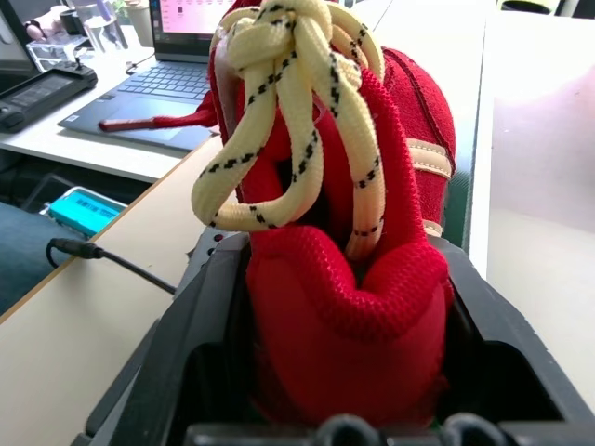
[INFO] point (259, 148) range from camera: 2.4 inches
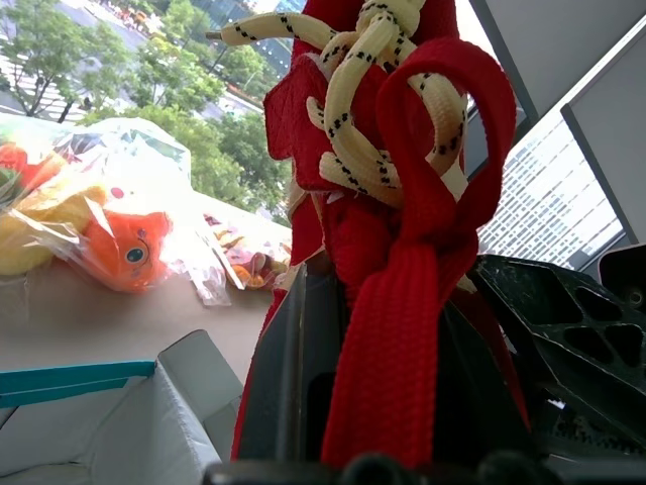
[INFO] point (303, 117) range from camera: 3.5 inches
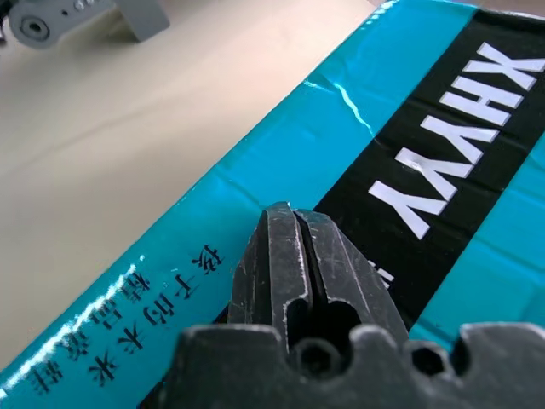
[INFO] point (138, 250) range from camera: 4.8 inches
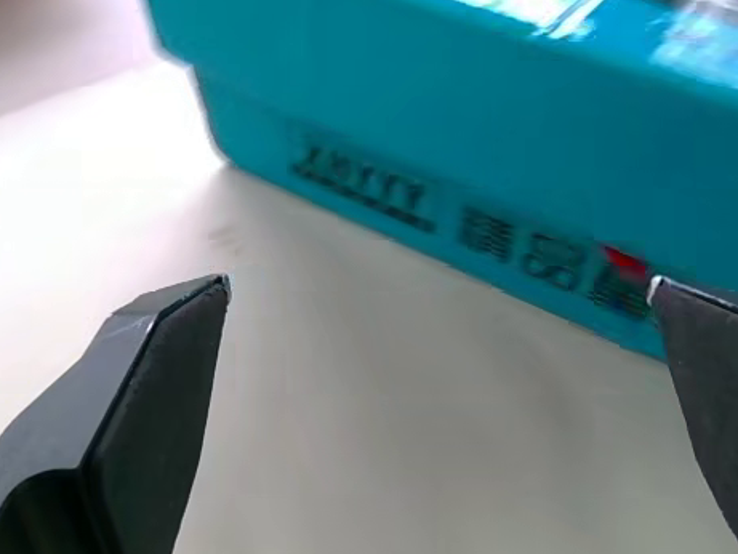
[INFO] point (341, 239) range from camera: 8.4 inches
